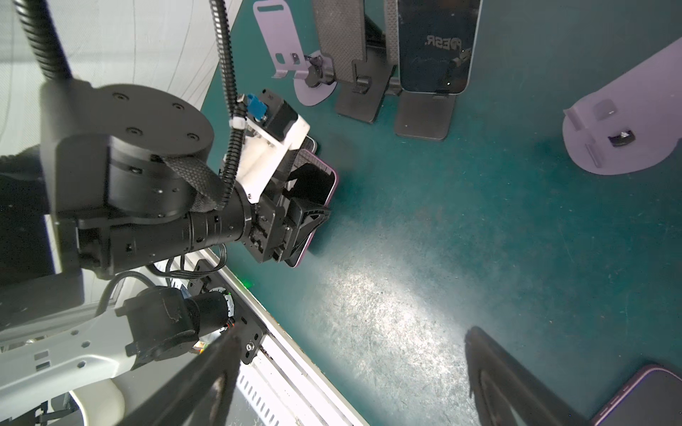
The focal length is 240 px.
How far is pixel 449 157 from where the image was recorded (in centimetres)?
30.0

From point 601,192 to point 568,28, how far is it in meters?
0.17

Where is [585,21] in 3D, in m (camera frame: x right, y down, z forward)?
(0.247, -0.184, 0.254)

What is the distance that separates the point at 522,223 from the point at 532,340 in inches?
4.58

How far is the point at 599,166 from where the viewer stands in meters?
0.20

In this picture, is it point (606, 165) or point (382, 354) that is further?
point (382, 354)

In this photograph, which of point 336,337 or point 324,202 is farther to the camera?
point 336,337

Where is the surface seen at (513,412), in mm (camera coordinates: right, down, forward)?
(46, 56, 69)

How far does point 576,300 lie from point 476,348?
0.24m

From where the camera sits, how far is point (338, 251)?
35.4cm

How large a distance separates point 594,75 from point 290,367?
520 mm

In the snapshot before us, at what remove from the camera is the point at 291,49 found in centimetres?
31.8

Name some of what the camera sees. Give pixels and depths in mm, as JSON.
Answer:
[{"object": "black phone stand", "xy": [425, 118], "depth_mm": 308}, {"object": "dark-screened phone", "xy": [435, 44], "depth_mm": 223}, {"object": "pink-edged phone", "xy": [313, 185], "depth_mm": 313}]

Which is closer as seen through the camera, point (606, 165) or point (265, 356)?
point (606, 165)

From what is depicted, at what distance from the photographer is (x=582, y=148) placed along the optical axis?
24.6 centimetres

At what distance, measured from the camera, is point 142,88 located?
0.482ft

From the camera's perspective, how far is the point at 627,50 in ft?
0.78

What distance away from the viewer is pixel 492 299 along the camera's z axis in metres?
0.27
